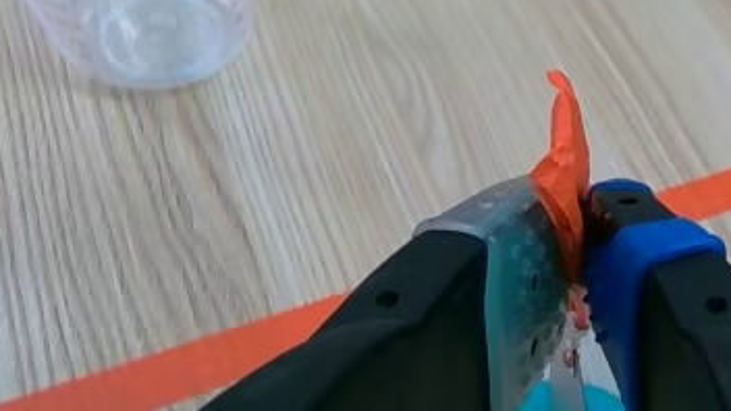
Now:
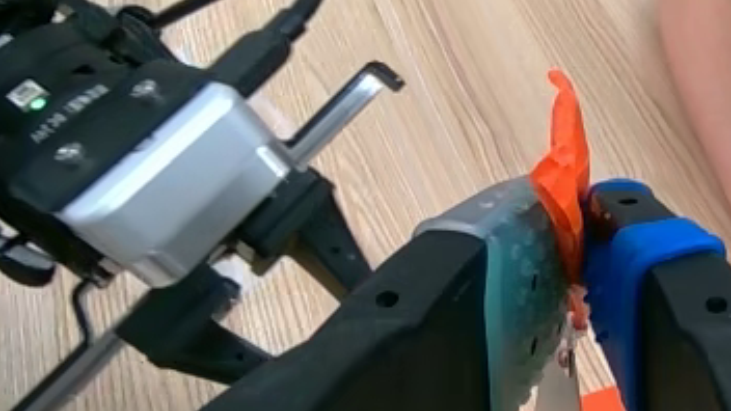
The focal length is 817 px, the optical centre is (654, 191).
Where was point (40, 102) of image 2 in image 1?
out of view
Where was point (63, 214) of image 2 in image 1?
out of view
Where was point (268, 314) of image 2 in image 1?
[247, 100]
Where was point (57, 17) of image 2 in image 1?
out of view
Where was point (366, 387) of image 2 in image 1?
on the gripper
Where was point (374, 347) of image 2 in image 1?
on the gripper
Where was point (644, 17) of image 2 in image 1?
out of view
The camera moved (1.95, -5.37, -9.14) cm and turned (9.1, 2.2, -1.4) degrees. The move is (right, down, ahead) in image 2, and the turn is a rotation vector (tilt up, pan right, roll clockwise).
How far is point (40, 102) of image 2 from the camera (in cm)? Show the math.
In image 1: out of view, so can't triangulate
Depth ≈ 22.7 cm
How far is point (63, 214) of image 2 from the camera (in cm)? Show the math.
In image 1: out of view, so can't triangulate
Depth ≈ 18.3 cm
